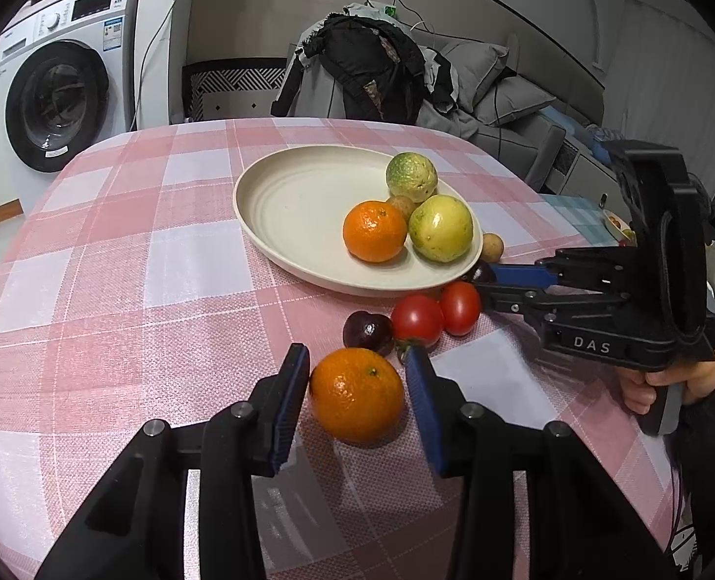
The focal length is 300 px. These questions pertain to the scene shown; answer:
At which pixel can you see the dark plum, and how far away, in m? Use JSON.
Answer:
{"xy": [368, 329], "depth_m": 0.150}

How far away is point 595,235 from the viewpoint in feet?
2.033

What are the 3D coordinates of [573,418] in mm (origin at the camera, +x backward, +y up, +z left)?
(-153, -89, -145)

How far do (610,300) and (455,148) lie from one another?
0.420m

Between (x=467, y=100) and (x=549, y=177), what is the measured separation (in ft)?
2.636

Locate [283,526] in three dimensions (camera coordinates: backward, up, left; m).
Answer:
(-0.095, -0.101, 0.031)

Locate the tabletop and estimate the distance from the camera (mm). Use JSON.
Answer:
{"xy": [120, 271], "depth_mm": 160}

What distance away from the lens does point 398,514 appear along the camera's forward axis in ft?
0.353

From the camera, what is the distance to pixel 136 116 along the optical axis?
2.273ft

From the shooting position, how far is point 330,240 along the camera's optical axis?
21.8cm

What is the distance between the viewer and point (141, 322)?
14.2cm

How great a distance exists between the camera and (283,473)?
113mm

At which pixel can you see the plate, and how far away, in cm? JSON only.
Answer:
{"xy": [287, 202], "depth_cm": 23.9}

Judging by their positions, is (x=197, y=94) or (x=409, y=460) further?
(x=197, y=94)

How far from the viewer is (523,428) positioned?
0.074m

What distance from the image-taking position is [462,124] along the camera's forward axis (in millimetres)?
981

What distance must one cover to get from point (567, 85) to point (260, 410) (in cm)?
306.9

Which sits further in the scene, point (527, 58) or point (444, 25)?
point (527, 58)

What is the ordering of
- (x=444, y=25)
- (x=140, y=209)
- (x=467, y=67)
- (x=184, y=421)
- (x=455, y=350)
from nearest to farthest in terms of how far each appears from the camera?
(x=184, y=421), (x=455, y=350), (x=140, y=209), (x=467, y=67), (x=444, y=25)

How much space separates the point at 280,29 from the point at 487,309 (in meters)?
1.588
